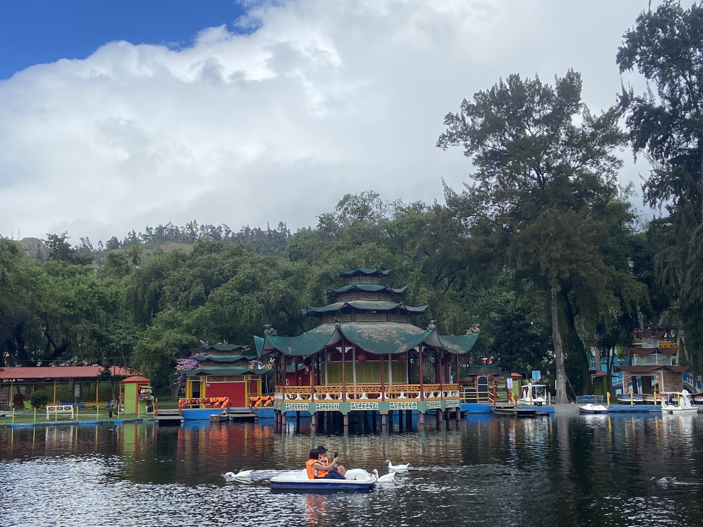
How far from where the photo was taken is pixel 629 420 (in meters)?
44.3

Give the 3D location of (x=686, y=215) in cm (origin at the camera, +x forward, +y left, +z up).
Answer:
(5478, -2659, 380)

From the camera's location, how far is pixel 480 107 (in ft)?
206

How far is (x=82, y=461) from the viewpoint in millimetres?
29422

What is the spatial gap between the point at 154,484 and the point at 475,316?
45.6 m

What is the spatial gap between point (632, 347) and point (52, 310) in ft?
183

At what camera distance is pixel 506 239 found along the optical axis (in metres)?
59.4

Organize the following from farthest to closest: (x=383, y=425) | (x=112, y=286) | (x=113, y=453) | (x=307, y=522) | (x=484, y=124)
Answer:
1. (x=112, y=286)
2. (x=484, y=124)
3. (x=383, y=425)
4. (x=113, y=453)
5. (x=307, y=522)

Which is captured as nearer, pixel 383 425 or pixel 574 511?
pixel 574 511

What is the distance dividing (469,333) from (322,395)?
1453cm

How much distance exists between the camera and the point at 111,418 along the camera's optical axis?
5116cm

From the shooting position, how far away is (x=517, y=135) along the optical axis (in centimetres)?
6125

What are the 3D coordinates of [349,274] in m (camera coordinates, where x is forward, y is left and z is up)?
(48.00, 0.13, -0.78)

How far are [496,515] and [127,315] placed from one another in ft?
217

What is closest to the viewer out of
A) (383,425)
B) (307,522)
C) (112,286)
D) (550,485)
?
(307,522)

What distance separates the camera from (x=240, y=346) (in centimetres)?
5644

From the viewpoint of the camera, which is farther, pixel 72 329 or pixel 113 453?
pixel 72 329

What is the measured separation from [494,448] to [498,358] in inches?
1315

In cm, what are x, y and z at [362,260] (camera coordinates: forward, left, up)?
(6366, -103, 24)

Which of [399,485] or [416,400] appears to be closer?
[399,485]

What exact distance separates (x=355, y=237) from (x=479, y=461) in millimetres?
48706

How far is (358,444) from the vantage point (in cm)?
3394

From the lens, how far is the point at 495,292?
6838 cm
